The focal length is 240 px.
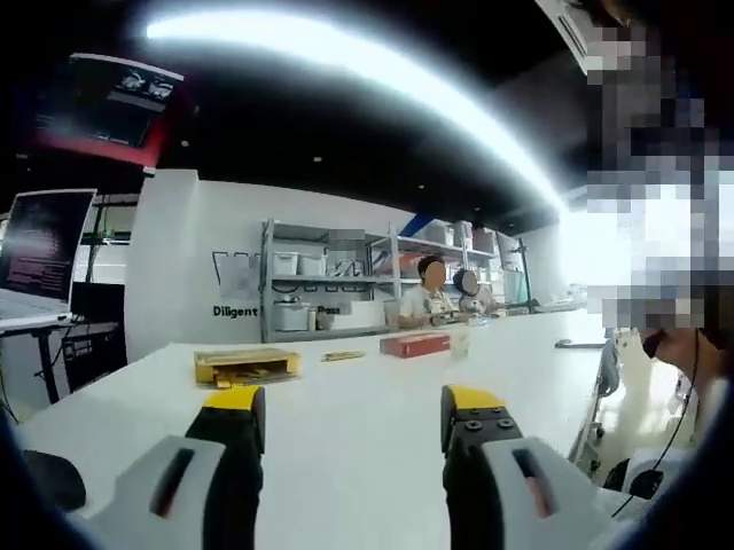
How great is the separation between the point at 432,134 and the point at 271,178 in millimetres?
2119

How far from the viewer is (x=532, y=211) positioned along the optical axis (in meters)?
4.151

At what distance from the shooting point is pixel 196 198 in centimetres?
232.0

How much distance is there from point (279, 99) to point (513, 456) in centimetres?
270.0

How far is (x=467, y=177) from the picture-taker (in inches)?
129.22

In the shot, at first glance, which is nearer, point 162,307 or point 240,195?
point 162,307

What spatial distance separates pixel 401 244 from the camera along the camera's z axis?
3340 millimetres

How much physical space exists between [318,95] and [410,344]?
2.387m

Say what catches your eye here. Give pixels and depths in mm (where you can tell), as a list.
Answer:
- small pale cup [460, 340]: 614 mm
- white tabletop [379, 395]: 394 mm
- flat red pouch [414, 344]: 725 mm
- yellow box [246, 366]

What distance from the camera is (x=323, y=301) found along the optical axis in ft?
9.908

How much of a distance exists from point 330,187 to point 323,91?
1.540m

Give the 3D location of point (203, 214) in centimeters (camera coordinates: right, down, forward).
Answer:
(-187.8, -75.6, 236.1)

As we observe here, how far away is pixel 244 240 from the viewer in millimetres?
2609

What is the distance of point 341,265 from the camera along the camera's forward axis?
10.734 feet

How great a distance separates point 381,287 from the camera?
11.323ft

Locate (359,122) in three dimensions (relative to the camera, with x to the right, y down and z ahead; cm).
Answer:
(-2.6, -173.0, 227.9)

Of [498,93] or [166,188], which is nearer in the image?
[498,93]

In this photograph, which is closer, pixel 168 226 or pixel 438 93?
pixel 438 93
